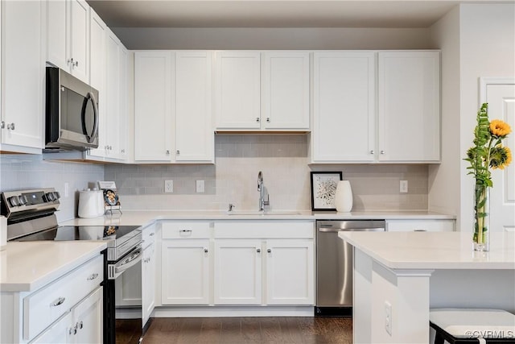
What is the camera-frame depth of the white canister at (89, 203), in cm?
335.4
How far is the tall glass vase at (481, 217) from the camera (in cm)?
172.1
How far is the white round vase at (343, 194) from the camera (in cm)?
387.3
